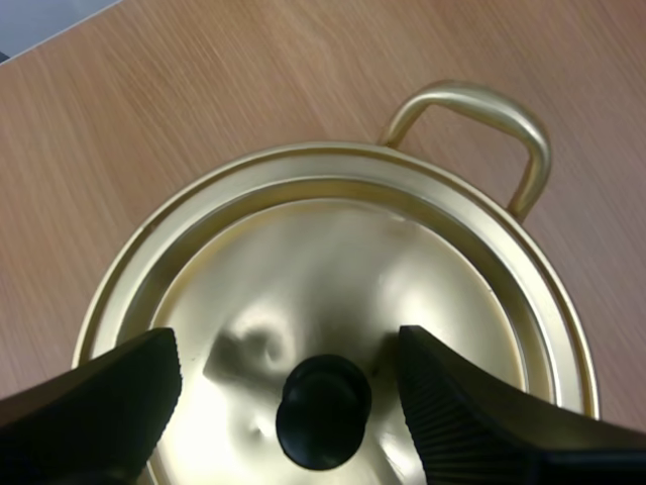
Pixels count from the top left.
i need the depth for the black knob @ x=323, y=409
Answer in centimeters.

It's 11.1cm away.

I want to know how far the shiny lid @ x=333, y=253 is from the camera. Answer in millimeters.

The shiny lid @ x=333, y=253 sits about 141mm away.

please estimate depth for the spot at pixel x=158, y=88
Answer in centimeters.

It's about 23.1cm away.

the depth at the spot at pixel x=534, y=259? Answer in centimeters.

I'd say 12.5cm.

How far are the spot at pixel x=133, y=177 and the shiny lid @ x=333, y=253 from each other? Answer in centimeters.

14.7cm

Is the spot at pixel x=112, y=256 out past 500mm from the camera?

no

